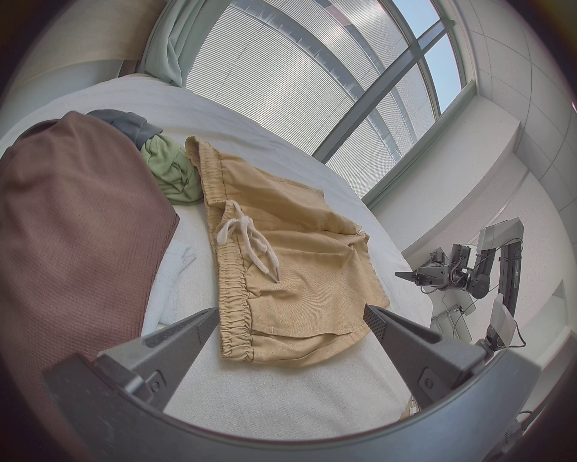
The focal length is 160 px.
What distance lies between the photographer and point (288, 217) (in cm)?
26.8

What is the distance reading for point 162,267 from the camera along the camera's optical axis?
0.12 metres

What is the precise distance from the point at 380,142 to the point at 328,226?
169.8 cm

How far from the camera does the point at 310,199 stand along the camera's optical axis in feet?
1.49

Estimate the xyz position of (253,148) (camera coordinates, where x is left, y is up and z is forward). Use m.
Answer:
(0.116, 0.280, 0.481)

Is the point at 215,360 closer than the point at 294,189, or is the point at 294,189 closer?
the point at 215,360

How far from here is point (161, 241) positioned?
0.13 meters

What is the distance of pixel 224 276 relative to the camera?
151 mm

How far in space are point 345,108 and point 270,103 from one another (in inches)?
27.43

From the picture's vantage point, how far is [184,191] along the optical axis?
18.3 cm

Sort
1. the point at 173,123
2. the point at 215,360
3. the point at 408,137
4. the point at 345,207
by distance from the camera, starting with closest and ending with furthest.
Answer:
the point at 215,360 → the point at 173,123 → the point at 345,207 → the point at 408,137

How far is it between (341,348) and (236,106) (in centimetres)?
131.9

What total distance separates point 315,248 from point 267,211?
105mm

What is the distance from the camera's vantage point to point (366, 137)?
1325 millimetres

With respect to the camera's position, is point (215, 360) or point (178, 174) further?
point (178, 174)

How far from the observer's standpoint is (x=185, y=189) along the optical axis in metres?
0.18

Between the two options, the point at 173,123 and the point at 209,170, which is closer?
the point at 209,170

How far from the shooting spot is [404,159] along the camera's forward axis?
158.6cm

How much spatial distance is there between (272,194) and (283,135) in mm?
1211

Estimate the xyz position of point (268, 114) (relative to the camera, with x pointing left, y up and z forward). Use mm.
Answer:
(146, 881, 995)

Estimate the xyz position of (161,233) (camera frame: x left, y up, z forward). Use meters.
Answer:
(0.129, -0.002, 0.131)

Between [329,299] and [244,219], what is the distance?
17.7 cm

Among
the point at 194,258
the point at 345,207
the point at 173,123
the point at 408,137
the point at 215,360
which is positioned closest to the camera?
the point at 215,360
